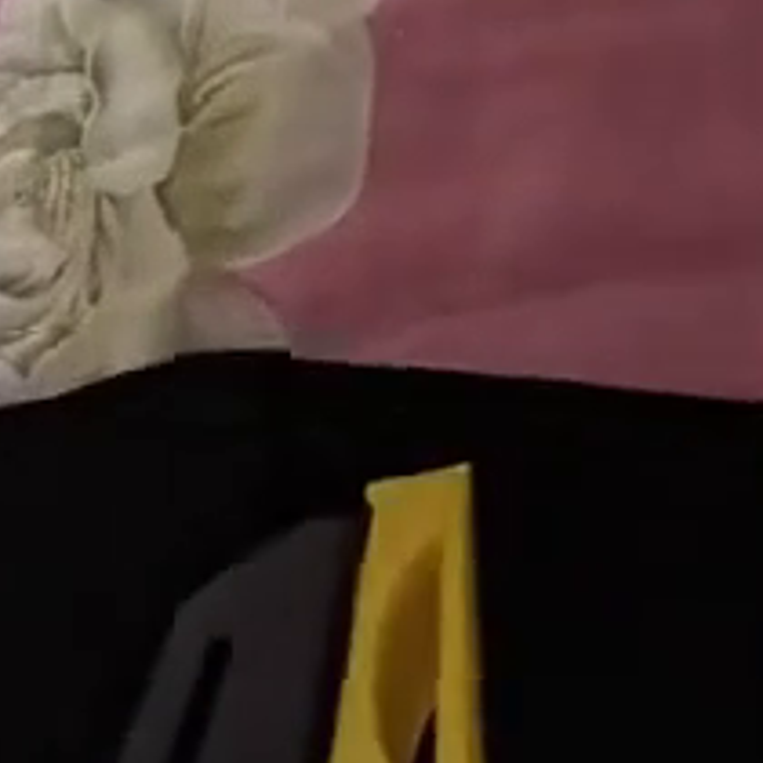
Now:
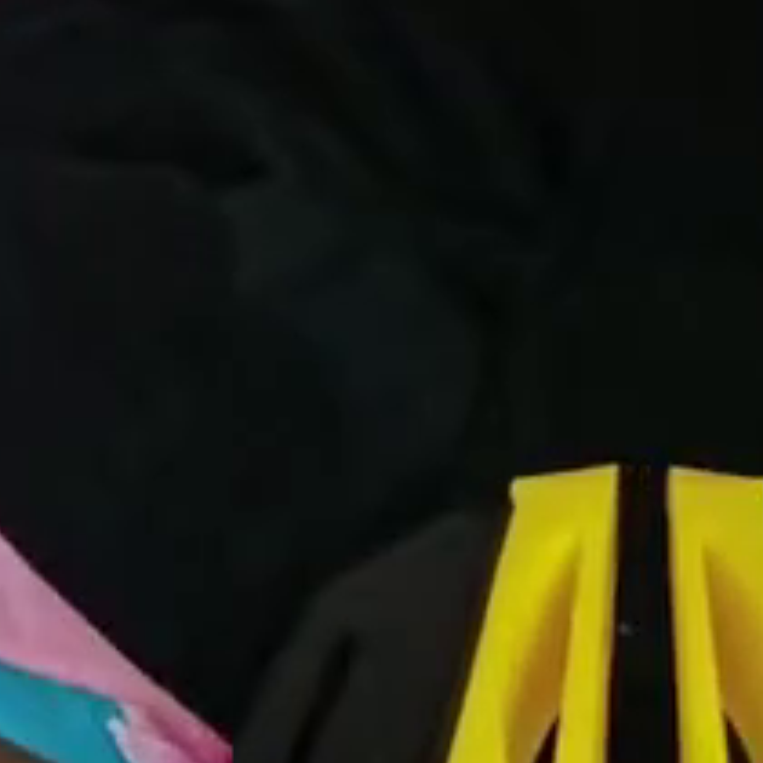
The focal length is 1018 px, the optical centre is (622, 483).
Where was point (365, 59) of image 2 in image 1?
out of view
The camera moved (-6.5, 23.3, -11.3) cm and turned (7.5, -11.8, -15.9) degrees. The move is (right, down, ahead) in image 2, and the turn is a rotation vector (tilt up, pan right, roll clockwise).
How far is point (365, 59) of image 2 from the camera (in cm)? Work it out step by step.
Same point in image 1: out of view, so can't triangulate
Depth ≈ 34.7 cm
